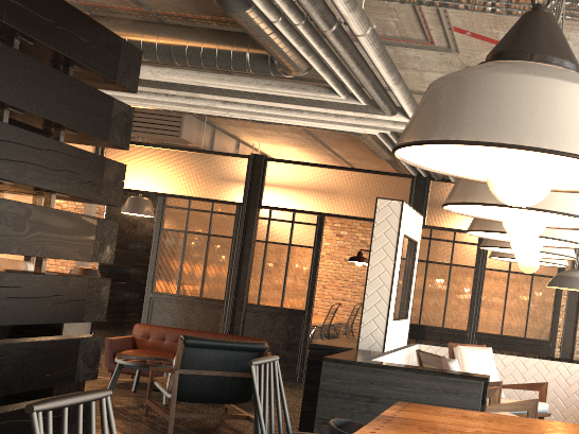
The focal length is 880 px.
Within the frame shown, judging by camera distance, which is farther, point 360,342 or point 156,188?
point 156,188

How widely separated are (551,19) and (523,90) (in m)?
0.19

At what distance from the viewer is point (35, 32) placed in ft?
17.4

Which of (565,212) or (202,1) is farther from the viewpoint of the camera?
(202,1)

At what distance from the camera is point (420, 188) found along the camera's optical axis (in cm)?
1048

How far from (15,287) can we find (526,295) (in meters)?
7.24

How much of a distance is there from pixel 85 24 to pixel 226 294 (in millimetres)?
6664

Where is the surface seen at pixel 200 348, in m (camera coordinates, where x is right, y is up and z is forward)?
(-0.68, -1.07, 7.47)

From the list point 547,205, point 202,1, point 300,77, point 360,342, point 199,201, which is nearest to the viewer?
point 547,205

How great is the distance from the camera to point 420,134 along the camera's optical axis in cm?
113

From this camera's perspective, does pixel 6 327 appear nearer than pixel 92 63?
Yes

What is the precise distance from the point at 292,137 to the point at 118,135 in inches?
215

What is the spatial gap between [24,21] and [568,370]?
6372 millimetres

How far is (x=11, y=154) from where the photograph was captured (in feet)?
17.0

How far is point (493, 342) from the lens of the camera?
1107 cm

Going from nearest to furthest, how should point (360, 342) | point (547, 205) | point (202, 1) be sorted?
point (547, 205)
point (202, 1)
point (360, 342)

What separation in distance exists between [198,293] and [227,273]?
18.2 inches

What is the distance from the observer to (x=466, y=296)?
11231 millimetres

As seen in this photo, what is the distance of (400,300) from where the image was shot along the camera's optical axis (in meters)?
7.95

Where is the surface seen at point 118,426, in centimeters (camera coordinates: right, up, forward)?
(-132, -169, 755)

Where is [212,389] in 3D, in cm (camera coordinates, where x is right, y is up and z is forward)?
(-60, -142, 754)

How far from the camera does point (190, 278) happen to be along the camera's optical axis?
40.1 ft

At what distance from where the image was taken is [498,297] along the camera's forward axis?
11116mm
